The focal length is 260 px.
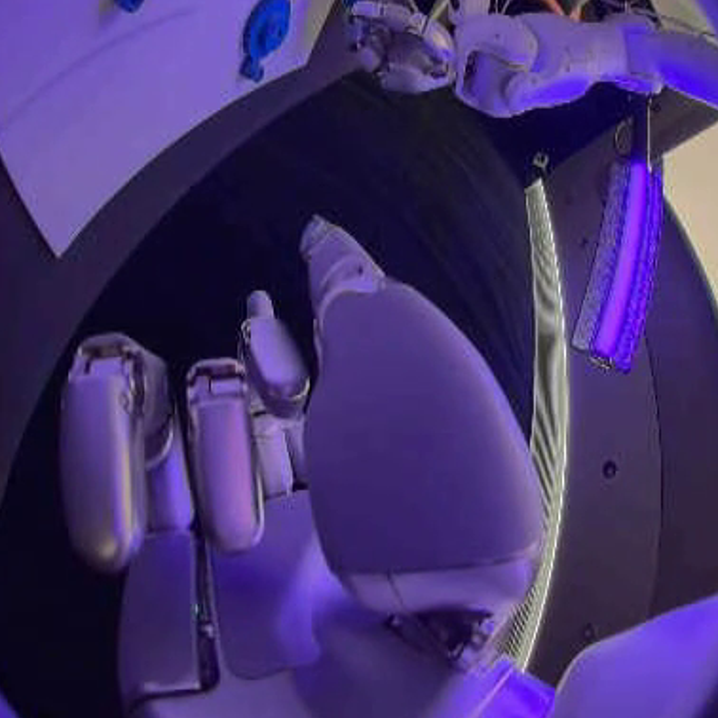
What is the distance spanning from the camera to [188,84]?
13.6 cm

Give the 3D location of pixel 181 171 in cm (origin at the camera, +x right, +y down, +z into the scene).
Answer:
(-20.9, -17.7, 22.4)

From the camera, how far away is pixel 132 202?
0.171 meters

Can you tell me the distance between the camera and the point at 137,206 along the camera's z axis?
18.2 cm

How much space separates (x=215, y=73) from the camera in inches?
6.11

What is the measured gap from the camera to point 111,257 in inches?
7.05

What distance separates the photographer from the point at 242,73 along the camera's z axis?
0.185 metres

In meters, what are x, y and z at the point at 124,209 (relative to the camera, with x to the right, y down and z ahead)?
(-0.226, -0.114, 0.165)

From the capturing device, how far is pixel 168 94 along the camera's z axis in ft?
0.403

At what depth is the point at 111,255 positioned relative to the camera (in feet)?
0.584

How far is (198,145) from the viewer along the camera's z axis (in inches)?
8.86

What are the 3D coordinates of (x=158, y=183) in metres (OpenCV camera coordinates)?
(-0.215, -0.151, 0.196)
